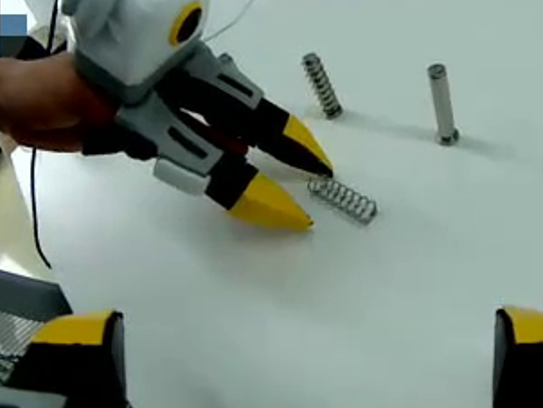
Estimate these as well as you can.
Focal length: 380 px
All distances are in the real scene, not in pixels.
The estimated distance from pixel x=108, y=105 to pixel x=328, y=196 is 14.7 cm.
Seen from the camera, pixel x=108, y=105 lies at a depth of 19.6 cm.
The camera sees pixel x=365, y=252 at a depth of 21.3 cm.
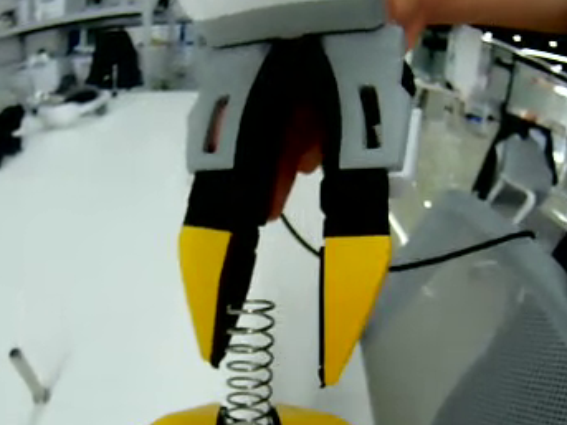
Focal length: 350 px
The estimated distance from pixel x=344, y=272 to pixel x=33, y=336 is 31.0 cm.
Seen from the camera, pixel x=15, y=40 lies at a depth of 203.5 cm.
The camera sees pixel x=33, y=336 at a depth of 25.4 cm.
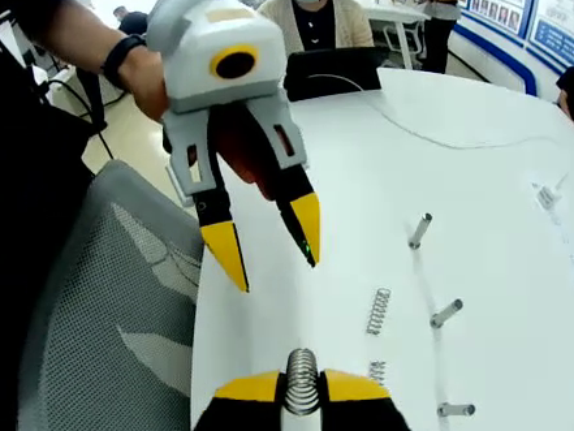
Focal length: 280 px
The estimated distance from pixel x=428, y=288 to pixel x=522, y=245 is 19.3 cm.
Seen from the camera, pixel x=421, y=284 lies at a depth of 28.6 cm.
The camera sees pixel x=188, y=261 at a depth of 35.0 cm.
